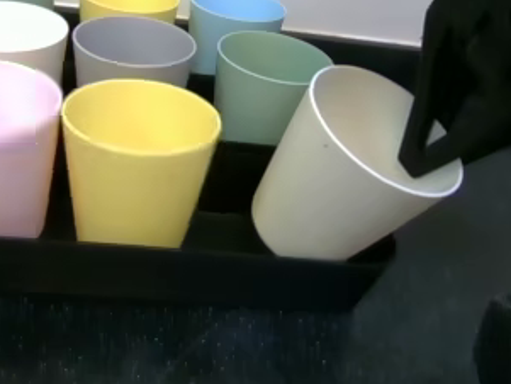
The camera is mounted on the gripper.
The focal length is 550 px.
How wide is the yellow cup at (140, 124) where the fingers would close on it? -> 6.4 cm
